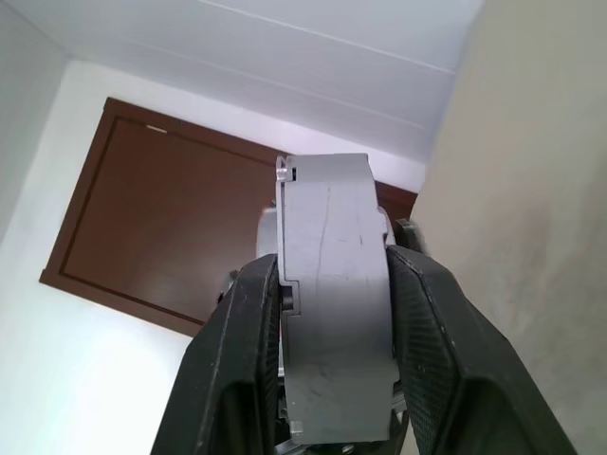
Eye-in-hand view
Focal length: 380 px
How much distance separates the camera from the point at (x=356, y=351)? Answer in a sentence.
The z-distance from the camera to the point at (x=356, y=351) is 0.090 metres.
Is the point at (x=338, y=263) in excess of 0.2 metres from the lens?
no
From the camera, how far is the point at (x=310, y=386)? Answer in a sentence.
Relative to the camera, the point at (x=310, y=386) sits at a depth of 0.095 metres.
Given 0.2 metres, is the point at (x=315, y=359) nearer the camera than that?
yes
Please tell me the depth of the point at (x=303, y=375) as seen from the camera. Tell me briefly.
The camera depth at the point at (x=303, y=375) is 0.094 metres.
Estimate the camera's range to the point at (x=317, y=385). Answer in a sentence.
The point at (x=317, y=385) has a depth from the camera of 0.095 metres.
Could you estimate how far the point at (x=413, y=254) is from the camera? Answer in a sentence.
From the look of it, the point at (x=413, y=254) is 0.088 metres from the camera.
